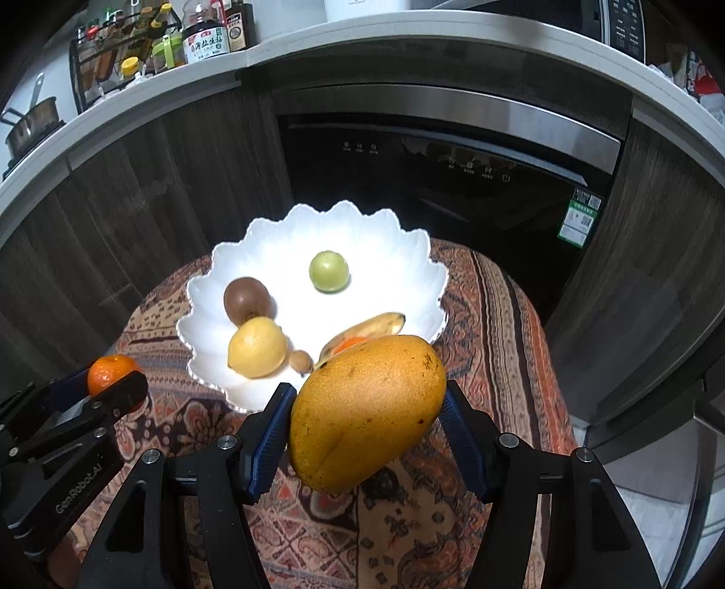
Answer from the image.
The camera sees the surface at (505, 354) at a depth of 272 millimeters.
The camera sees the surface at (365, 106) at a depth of 352 millimeters.
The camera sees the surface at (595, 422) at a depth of 536 millimeters.
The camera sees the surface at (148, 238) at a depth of 378 millimeters.
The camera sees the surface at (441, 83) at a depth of 271 millimeters.
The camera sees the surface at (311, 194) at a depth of 565 millimeters.
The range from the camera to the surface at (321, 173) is 505 millimeters.
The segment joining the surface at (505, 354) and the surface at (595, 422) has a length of 612 millimeters.
